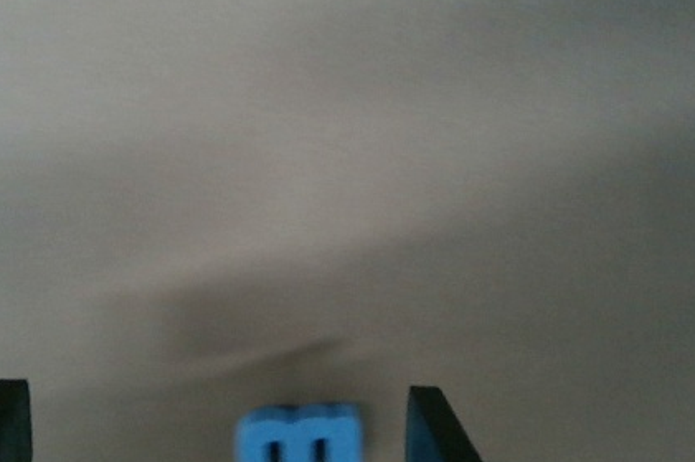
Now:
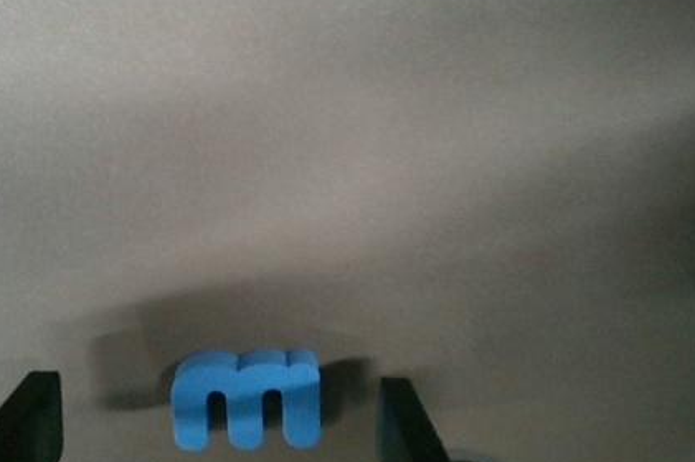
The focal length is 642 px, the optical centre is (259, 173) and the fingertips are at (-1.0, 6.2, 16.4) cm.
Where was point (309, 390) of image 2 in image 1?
[351, 436]
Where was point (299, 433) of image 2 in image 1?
out of view
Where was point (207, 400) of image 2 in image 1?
[264, 448]
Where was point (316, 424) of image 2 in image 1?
out of view
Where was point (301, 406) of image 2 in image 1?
[344, 449]
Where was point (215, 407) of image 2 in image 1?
[271, 454]
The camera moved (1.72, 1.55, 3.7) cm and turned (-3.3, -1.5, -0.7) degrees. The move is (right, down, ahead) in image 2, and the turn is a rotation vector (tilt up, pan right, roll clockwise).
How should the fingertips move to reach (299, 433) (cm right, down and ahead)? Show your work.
Match in image 1: out of view, so can't triangulate
Depth ≈ 15.7 cm
Right of the camera = (x - centre x) × depth / focal length = (299 - 259) × 15.7 / 642 = 1.0 cm
Down from the camera = (y - centre y) × depth / focal length = (433 - 173) × 15.7 / 642 = 6.4 cm
From the fingertips = (right, down, depth) - fingertips = (1.0, 6.4, 15.7) - (-1.0, 6.2, 16.4) = (2.0, 0.2, -0.7) cm
Is that point where the fingertips would close? maybe
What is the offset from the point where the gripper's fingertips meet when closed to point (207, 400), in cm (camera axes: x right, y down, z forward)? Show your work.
Match in image 1: (264, 448)
Lens distortion: small
Corrected for the turn = (264, 448) rotated by (3.3, 1.5, 0.7) degrees = (277, 406)
Parallax in x = 277 - 207 = 70 px
Pixels from centre = 277 - 259 = 18 px
Depth = (focal length × move right - pixels from centre × move ahead) / parallax = (642 × 1.72 - 18 × 3.7) / 70 = (1104.24 - 66.6) / 70 = 1037.64 / 70 = 14.8 cm
Right of the camera = (x - centre x) × depth / focal length = (207 - 259) × 14.8 / 642 = -1.2 cm
Down from the camera = (y - centre y) × depth / focal length = (400 - 173) × 14.8 / 642 = 5.2 cm
From the fingertips = (right, down, depth) - fingertips = (-1.2, 5.2, 14.8) - (-1.0, 6.2, 16.4) = (-0.2, -1.0, -1.6) cm
Is that point where the fingertips would close? maybe
